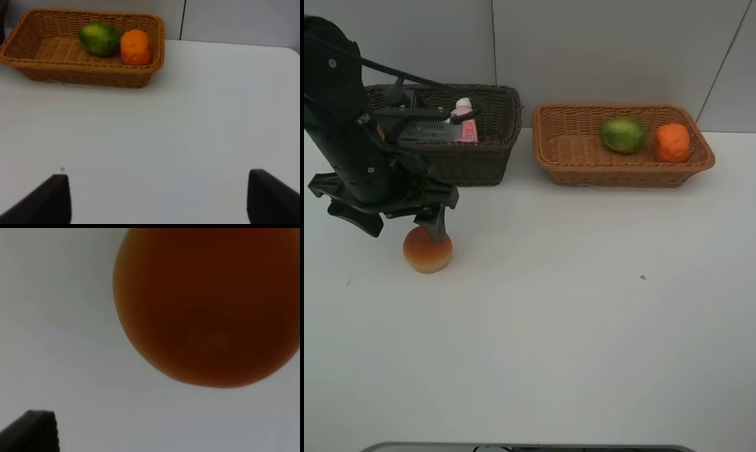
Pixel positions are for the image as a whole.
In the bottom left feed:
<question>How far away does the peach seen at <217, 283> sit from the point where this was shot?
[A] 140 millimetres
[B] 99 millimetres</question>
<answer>A</answer>
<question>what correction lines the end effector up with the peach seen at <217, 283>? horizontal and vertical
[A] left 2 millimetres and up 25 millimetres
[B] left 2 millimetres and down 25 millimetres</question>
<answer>A</answer>
